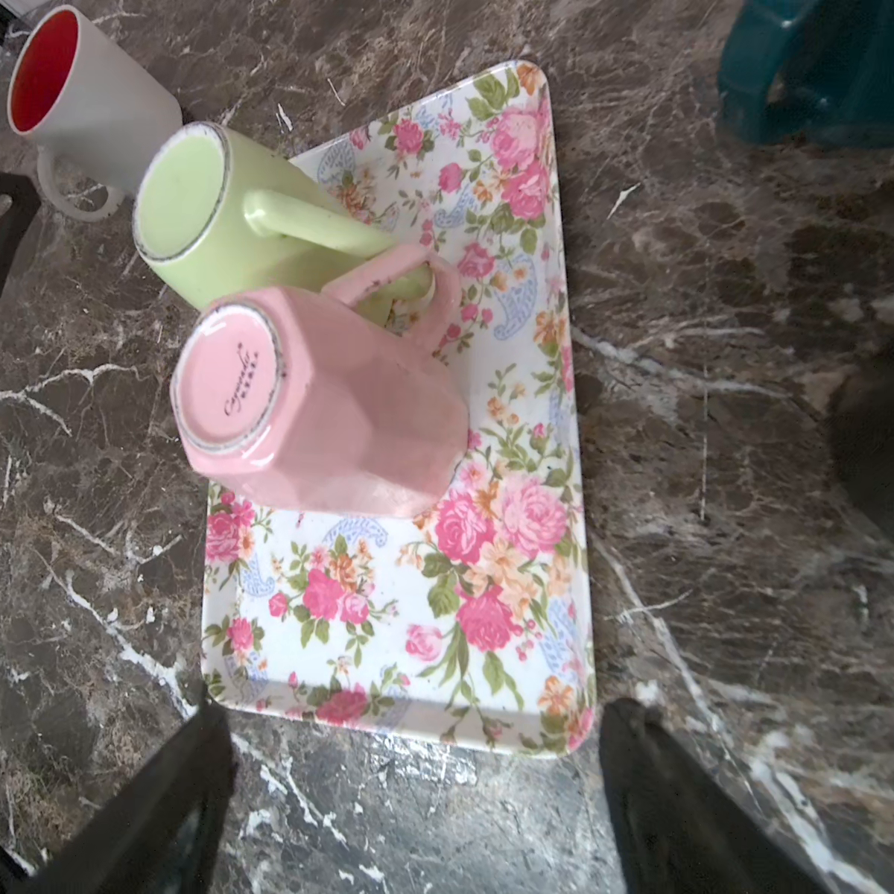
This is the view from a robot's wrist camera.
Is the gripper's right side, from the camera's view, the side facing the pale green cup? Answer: no
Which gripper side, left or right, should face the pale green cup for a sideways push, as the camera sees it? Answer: left
